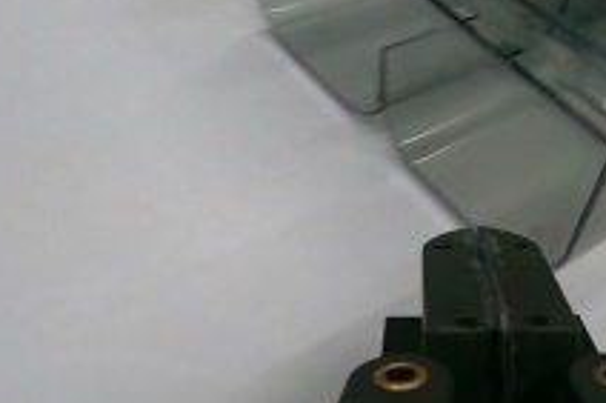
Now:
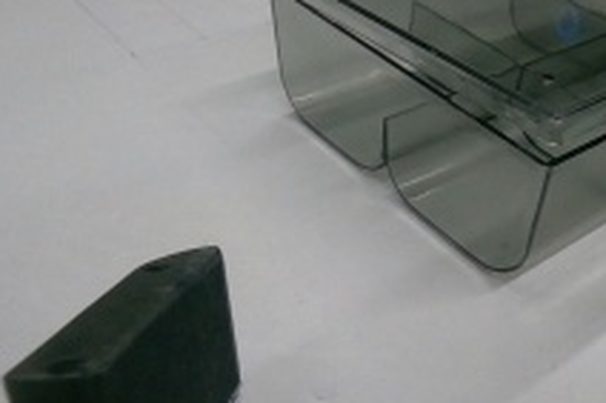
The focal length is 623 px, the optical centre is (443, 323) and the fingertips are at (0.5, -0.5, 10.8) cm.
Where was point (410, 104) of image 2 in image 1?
[415, 28]
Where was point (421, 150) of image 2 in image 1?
[428, 92]
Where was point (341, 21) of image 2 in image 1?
out of view
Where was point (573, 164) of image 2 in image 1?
out of view
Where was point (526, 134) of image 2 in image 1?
[561, 76]
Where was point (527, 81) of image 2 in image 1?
[576, 1]
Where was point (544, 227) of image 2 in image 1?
[597, 217]
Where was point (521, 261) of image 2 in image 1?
[563, 257]
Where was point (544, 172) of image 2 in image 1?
out of view
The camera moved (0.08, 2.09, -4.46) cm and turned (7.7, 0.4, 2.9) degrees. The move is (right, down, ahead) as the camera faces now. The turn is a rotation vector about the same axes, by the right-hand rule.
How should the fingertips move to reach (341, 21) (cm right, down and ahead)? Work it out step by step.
Match in image 1: out of view, so can't triangulate
Depth ≈ 18.2 cm
Right of the camera = (x − centre x) × depth / focal length = (341 − 443) × 18.2 / 623 = -3.0 cm
Down from the camera = (y − centre y) × depth / focal length = (21 − 323) × 18.2 / 623 = -8.8 cm
From the fingertips = (right, down, depth) − fingertips = (-3.0, -8.8, 18.2) − (0.5, -0.5, 10.8) = (-3.5, -8.3, 7.4) cm
Between the fingers? no
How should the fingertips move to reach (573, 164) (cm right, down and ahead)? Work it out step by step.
Match in image 1: out of view, so can't triangulate
Depth ≈ 15.5 cm
Right of the camera = (x − centre x) × depth / focal length = (573 − 443) × 15.5 / 623 = 3.2 cm
Down from the camera = (y − centre y) × depth / focal length = (164 − 323) × 15.5 / 623 = -4.0 cm
From the fingertips = (right, down, depth) − fingertips = (3.2, -4.0, 15.5) − (0.5, -0.5, 10.8) = (2.7, -3.5, 4.7) cm
Between the fingers? no
